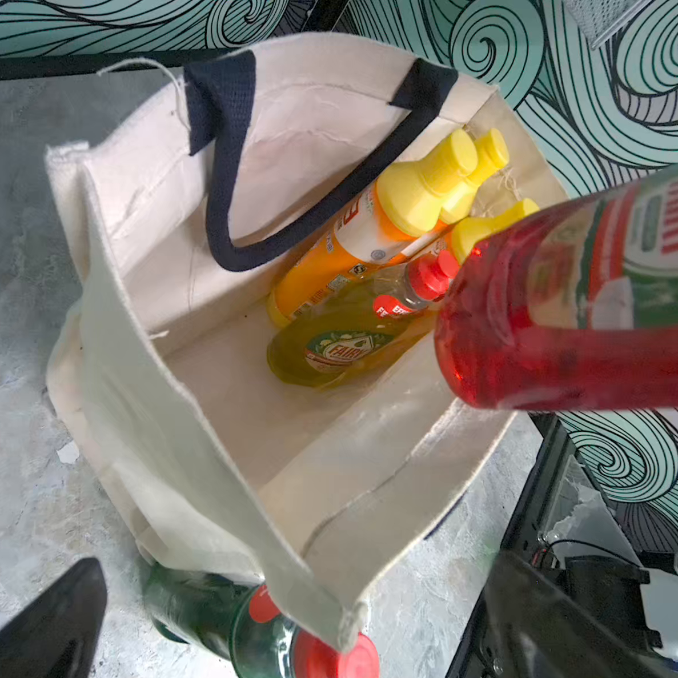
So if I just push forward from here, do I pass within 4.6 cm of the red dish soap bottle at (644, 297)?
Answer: no
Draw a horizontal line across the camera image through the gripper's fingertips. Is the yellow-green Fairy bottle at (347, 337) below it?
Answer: no
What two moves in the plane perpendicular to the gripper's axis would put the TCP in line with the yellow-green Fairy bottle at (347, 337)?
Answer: 4.4 cm to the right and 5.1 cm down
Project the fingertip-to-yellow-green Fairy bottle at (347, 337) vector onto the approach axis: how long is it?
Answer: 23.4 cm
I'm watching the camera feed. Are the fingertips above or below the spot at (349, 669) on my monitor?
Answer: above
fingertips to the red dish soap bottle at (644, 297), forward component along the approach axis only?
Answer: 3.9 cm
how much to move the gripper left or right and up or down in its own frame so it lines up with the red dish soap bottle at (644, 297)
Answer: 9.7 cm to the right and 5.2 cm up
